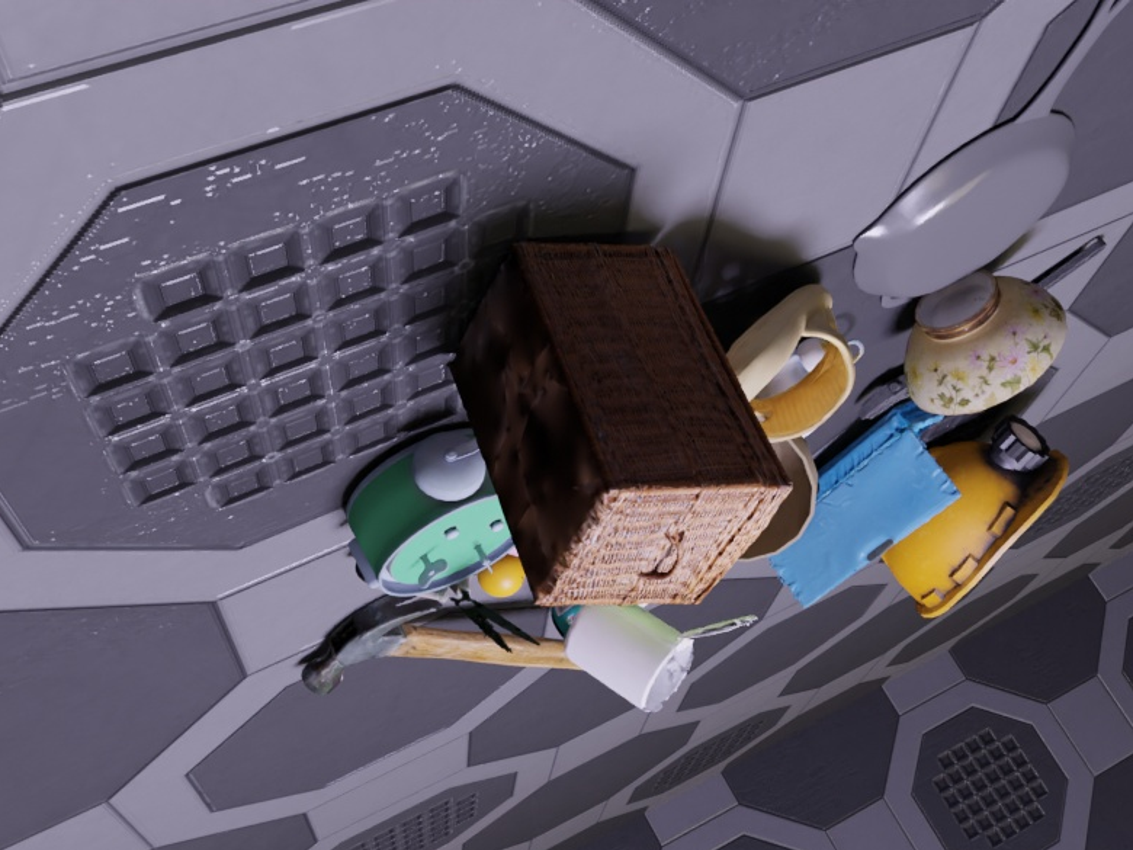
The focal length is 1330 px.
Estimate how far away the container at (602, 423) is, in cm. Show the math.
Opposite edges: (551, 241), (687, 605)
Physical size ~ 22.1 cm
Size in pixels = sqrt((687 - 551)**2 + (605 - 241)**2) = 389 px
Depth = focal length * physical size / size in pixels = 1330 * 22.1 / 389 = 75.6 cm
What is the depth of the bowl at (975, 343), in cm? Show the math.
Opposite edges: (907, 342), (1065, 342)
Physical size ~ 13.0 cm
Size in pixels = 1065 - 907 = 158 px
Depth = focal length * physical size / size in pixels = 1330 * 13.0 / 158 = 109.4 cm
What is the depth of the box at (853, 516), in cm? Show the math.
Opposite edges: (772, 564), (943, 419)
Physical size ~ 23.1 cm
Size in pixels = sqrt((943 - 772)**2 + (564 - 419)**2) = 224 px
Depth = focal length * physical size / size in pixels = 1330 * 23.1 / 224 = 137.2 cm
